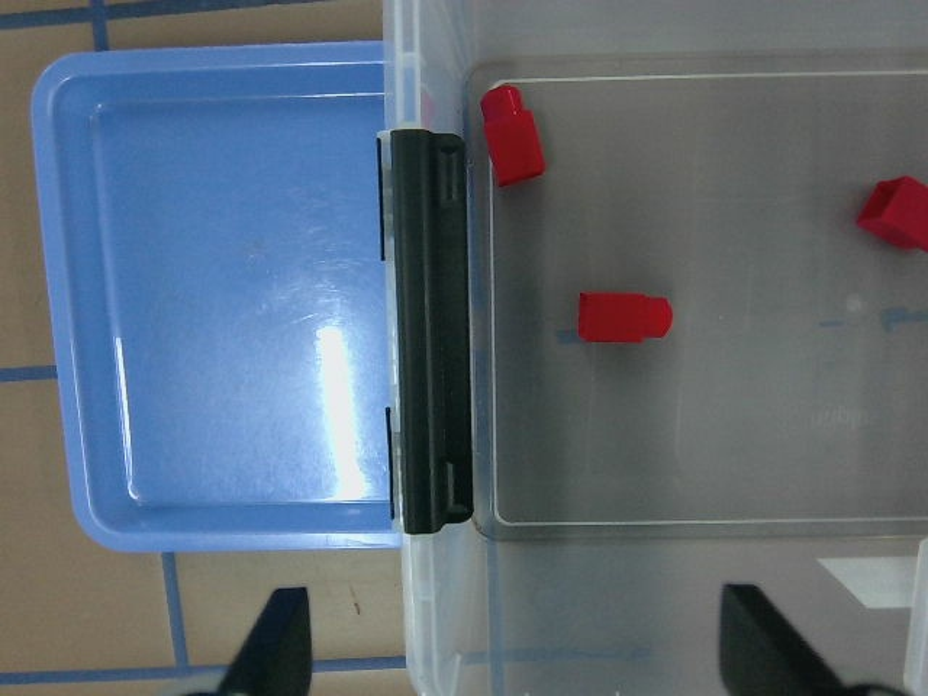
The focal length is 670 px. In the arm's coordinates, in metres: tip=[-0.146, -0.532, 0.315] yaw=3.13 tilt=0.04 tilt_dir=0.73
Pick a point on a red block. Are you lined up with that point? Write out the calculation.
Red block: at (511, 131)
Where the gripper would land: (498, 373)
Offset right in the picture ≈ 0.008 m
Offset up in the picture ≈ 0.158 m
Picture right, in the arm's axes = (cos(yaw), sin(yaw)) = (cos(3.13), sin(3.13)) = (-1.000, 0.012)
Picture up, in the arm's axes = (-sin(yaw), cos(yaw)) = (-0.012, -1.000)
Move = offset right × picture right + offset up × picture up = 0.008 × (-1.000, 0.012) + 0.158 × (-0.012, -1.000) = (-0.010, -0.158) m
Goal = tip + move = (-0.146, -0.532) + (-0.010, -0.158) = (-0.156, -0.690) m
Distance to move = √((-0.010)² + (-0.158)²) = 0.158 m
Lined up (within 0.02 m)? 0.158 ≥ 0.02, so no
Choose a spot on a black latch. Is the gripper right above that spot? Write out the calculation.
Black latch: at (424, 199)
Where the gripper would land: (498, 373)
Offset right in the picture ≈ -0.034 m
Offset up in the picture ≈ 0.106 m
Picture right, in the arm's axes = (cos(yaw), sin(yaw)) = (cos(3.13), sin(3.13)) = (-1.000, 0.012)
Picture up, in the arm's axes = (-sin(yaw), cos(yaw)) = (-0.012, -1.000)
Move = offset right × picture right + offset up × picture up = -0.034 × (-1.000, 0.012) + 0.106 × (-0.012, -1.000) = (0.033, -0.106) m
Goal = tip + move = (-0.146, -0.532) + (0.033, -0.106) = (-0.113, -0.638) m
Distance to move = √(0.033² + (-0.106)²) = 0.111 m
Lined up (within 0.02 m)? 0.111 ≥ 0.02, so no
